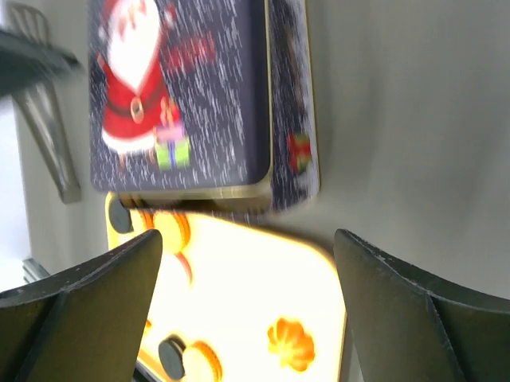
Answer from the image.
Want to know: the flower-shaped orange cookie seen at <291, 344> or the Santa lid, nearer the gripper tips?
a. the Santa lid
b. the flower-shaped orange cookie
b
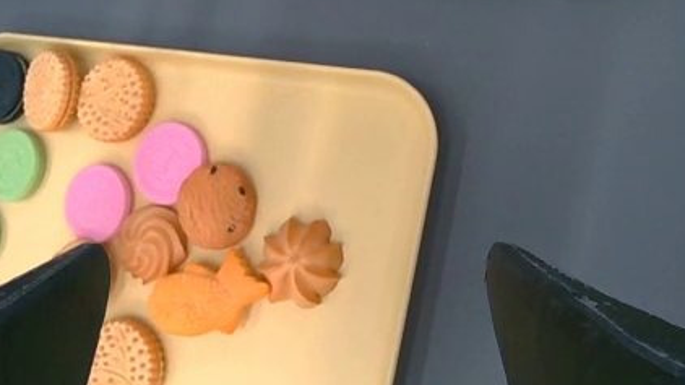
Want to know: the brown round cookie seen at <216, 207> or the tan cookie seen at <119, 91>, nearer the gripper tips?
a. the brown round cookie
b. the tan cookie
a
